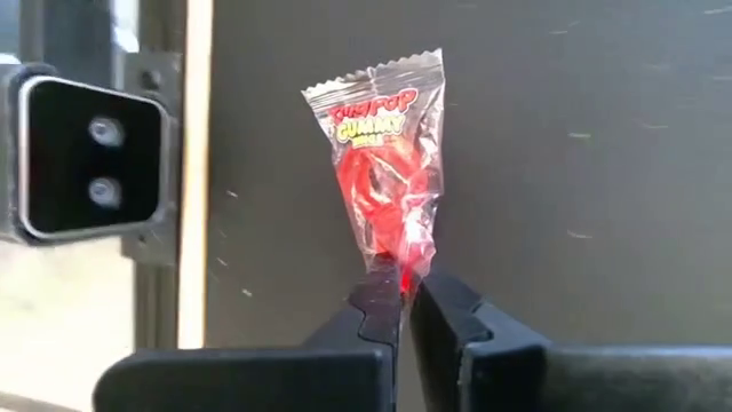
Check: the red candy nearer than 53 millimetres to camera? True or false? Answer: False
